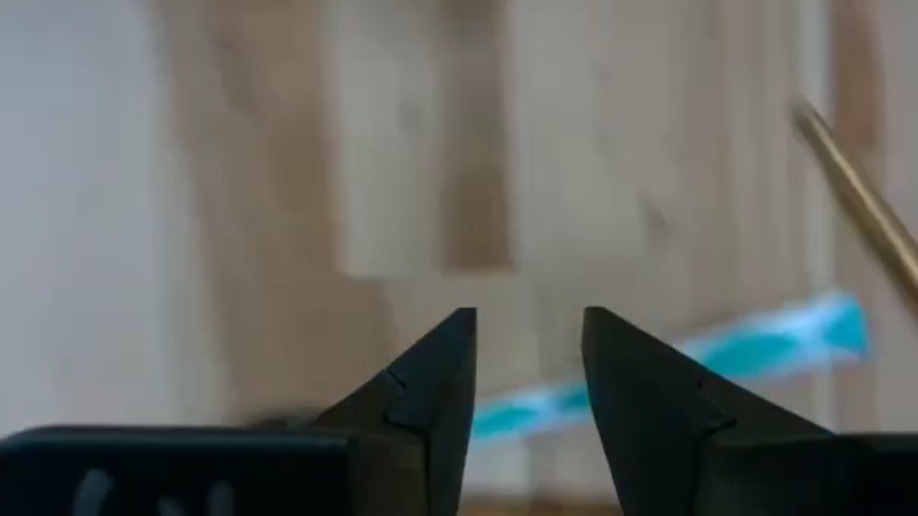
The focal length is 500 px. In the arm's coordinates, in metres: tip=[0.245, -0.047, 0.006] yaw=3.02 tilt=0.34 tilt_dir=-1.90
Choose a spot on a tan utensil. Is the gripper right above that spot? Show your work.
Tan utensil: pixel (897, 248)
Going straight down, the gripper lands at: (527, 318)
Offset right in the picture ≈ 0.103 m
Offset up in the picture ≈ 0.018 m
Picture right, in the arm's axes = (cos(yaw), sin(yaw)) = (cos(3.02), sin(3.02)) = (-0.993, 0.121)
Picture up, in the arm's axes = (-sin(yaw), cos(yaw)) = (-0.121, -0.993)
Move = offset right × picture right + offset up × picture up = 0.103 × (-0.993, 0.121) + 0.018 × (-0.121, -0.993) = (-0.104, -0.005) m
Target = tip + move = (0.245, -0.047) + (-0.104, -0.005) = (0.141, -0.052) m
Distance to move = √((-0.104)² + (-0.005)²) = 0.104 m
Lined up (within 0.02 m)? 0.104 ≥ 0.02, so no
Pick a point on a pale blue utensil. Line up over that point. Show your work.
Pale blue utensil: pixel (767, 345)
Going straight down, the gripper lands at: (527, 318)
Offset right in the picture ≈ 0.065 m
Offset up in the picture ≈ -0.008 m
Picture right, in the arm's axes = (cos(yaw), sin(yaw)) = (cos(3.02), sin(3.02)) = (-0.993, 0.121)
Picture up, in the arm's axes = (-sin(yaw), cos(yaw)) = (-0.121, -0.993)
Move = offset right × picture right + offset up × picture up = 0.065 × (-0.993, 0.121) + (-0.008) × (-0.121, -0.993) = (-0.064, 0.016) m
Target = tip + move = (0.245, -0.047) + (-0.064, 0.016) = (0.181, -0.031) m
Distance to move = √((-0.064)² + 0.016²) = 0.066 m
Lined up before moving (within 0.02 m)? 0.066 ≥ 0.02, so no
